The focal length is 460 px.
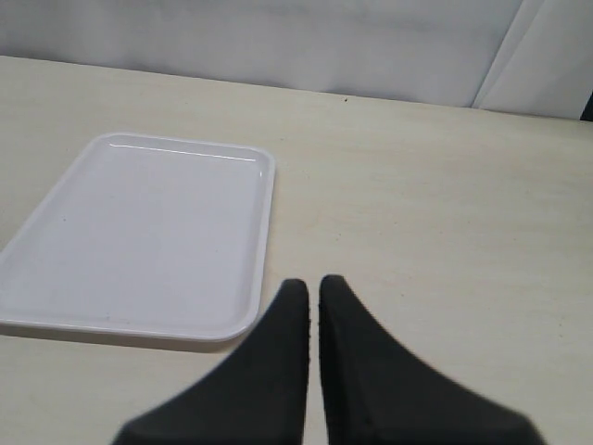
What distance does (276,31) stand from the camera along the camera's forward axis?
0.62 meters

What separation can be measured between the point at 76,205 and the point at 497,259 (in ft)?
1.25

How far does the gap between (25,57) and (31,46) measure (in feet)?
0.07

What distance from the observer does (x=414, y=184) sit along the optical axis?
0.50 meters

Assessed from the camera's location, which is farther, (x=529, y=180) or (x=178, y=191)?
(x=529, y=180)

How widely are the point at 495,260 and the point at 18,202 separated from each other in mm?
426

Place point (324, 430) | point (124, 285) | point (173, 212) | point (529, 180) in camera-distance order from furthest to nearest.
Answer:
1. point (529, 180)
2. point (173, 212)
3. point (124, 285)
4. point (324, 430)

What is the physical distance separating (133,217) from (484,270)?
0.31 meters

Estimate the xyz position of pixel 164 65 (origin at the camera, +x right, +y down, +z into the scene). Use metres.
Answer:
(-0.191, -0.201, 0.669)

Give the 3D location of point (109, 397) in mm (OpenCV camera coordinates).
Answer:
(-110, 115, 273)

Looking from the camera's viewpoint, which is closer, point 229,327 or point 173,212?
point 229,327

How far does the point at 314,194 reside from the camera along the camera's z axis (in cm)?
46.6

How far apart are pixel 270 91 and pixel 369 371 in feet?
2.06

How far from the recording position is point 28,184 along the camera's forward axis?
0.42 m

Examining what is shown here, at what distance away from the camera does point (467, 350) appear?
1.083ft

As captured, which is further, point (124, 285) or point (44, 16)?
point (44, 16)

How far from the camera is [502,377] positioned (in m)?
0.32

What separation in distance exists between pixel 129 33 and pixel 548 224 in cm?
57.8

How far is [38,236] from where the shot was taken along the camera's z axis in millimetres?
368

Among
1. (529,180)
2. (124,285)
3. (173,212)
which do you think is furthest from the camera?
(529,180)

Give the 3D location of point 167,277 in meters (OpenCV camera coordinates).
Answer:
(-0.098, 0.057, 0.351)

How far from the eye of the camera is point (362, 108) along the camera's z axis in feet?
2.15

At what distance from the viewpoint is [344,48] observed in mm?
633
